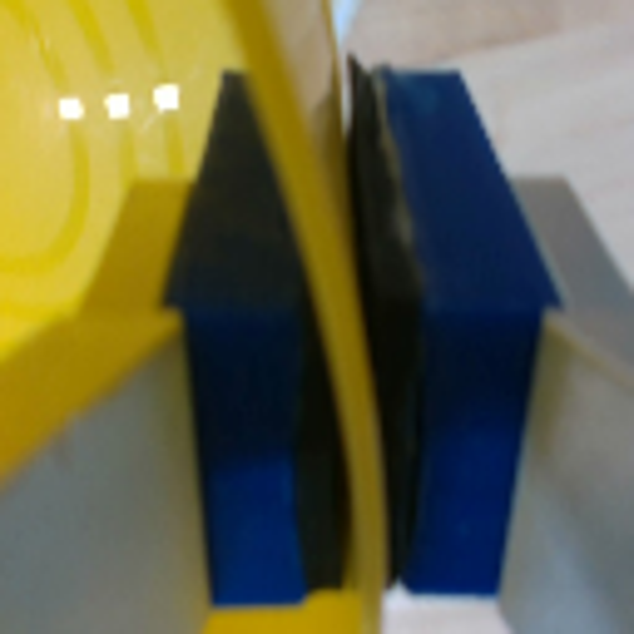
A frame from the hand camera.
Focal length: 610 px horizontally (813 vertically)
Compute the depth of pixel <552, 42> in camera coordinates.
277 mm.
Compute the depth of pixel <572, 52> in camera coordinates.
278 mm.
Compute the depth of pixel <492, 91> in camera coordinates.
286 mm.
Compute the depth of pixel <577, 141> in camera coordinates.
293 mm.
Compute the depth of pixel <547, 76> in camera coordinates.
283 mm.
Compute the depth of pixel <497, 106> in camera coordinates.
289 mm.
